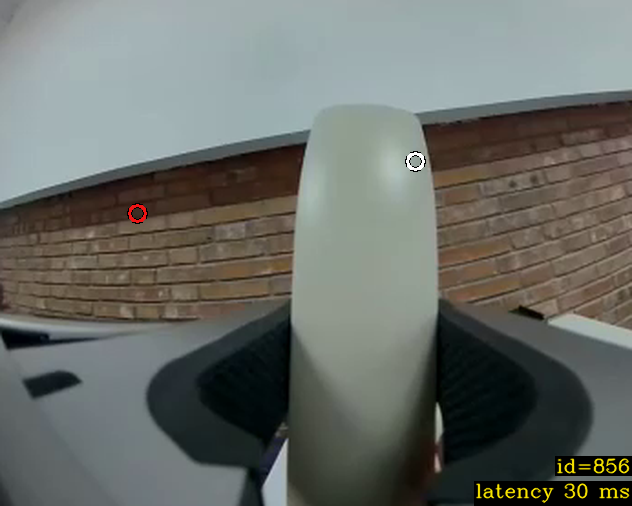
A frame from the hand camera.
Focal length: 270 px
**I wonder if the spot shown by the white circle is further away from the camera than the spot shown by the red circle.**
Nope.

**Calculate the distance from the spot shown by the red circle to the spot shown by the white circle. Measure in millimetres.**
1117 mm.

